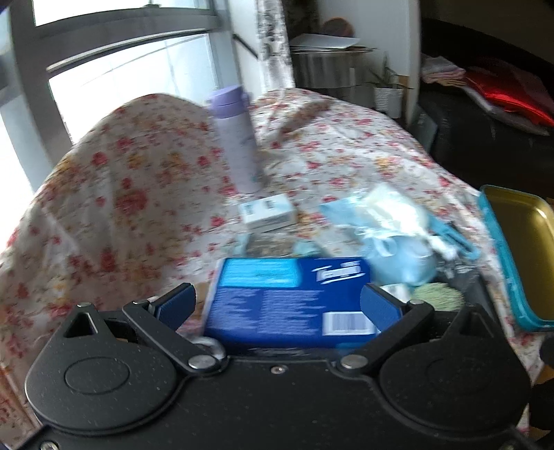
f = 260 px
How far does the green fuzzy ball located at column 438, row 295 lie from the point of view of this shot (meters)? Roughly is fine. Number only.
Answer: 0.19
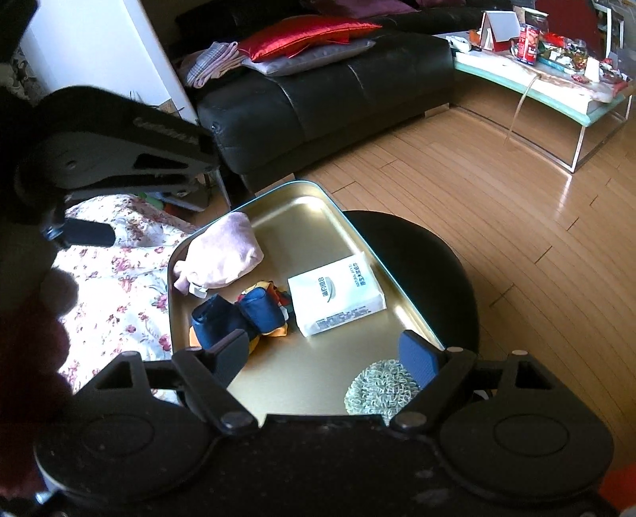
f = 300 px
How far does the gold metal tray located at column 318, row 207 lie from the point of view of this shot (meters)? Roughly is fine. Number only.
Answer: 0.33
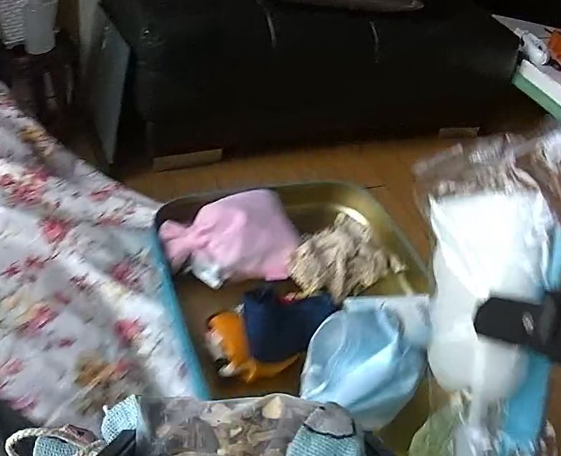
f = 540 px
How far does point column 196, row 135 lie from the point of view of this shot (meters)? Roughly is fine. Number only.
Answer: 1.05
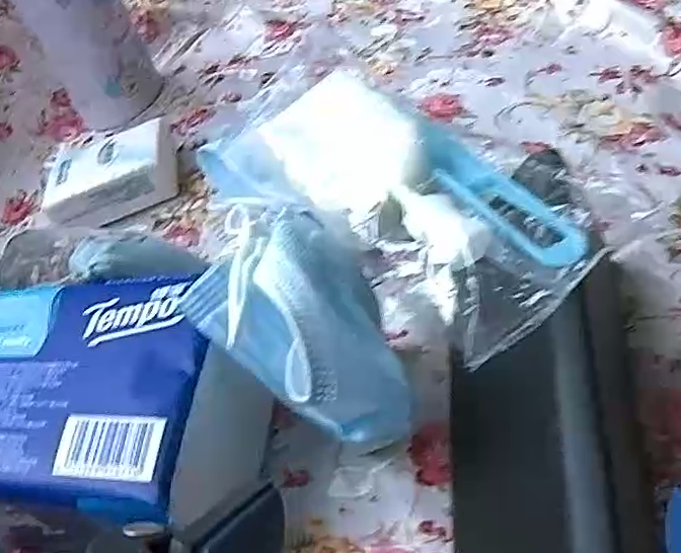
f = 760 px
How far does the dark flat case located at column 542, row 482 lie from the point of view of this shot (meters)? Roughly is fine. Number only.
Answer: 0.18
